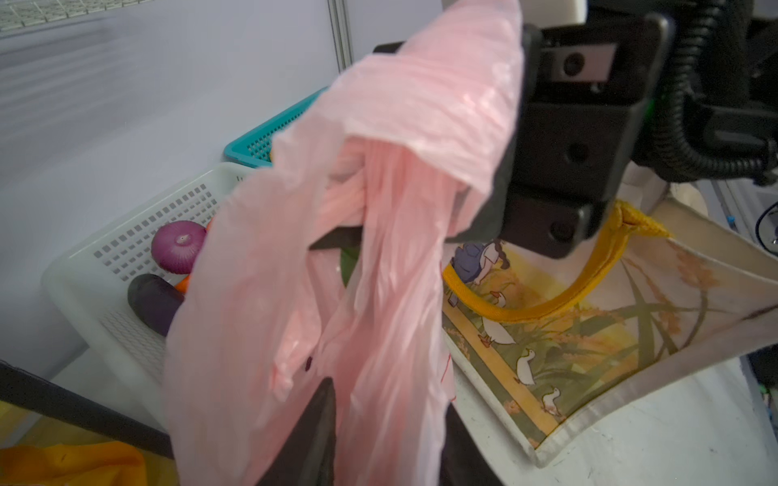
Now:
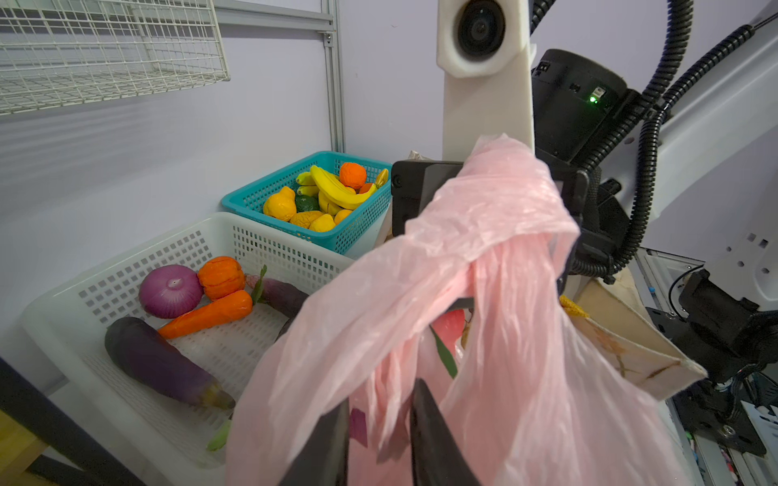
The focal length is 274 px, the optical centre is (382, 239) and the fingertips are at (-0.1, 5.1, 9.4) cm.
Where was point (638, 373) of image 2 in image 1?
[730, 314]
